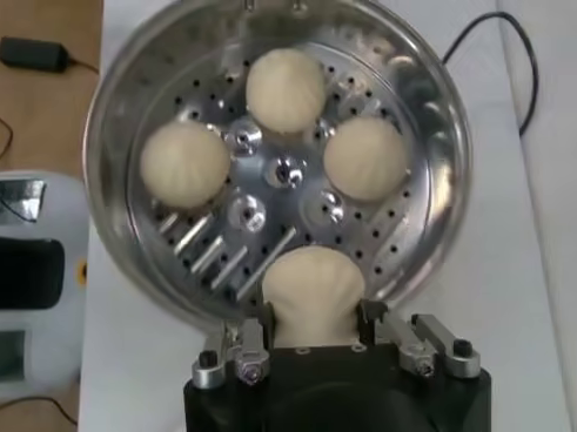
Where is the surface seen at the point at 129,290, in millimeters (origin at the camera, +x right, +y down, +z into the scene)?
(-196, 93, 482)

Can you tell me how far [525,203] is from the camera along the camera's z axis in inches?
20.99

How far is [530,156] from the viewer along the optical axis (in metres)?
0.520

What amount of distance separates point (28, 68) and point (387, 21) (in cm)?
149.9

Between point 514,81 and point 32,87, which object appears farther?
point 32,87

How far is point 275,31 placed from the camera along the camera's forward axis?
378 millimetres

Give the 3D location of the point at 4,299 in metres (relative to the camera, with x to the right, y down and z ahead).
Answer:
(-0.643, 0.190, 0.879)

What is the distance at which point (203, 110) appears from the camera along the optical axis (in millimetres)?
376

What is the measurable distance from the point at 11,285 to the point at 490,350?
0.981m

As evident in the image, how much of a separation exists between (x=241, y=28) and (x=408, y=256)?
0.262 metres

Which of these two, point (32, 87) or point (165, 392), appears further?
point (32, 87)

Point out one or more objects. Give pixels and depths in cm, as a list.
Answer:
- basket (131, 107): 34.1 cm

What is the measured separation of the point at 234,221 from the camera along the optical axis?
13.88 inches

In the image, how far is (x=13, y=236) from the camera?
39.49 inches

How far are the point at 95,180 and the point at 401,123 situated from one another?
271mm

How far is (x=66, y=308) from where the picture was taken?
3.149 ft

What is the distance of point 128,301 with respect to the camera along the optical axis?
47.8 cm

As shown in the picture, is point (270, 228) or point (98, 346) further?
point (98, 346)
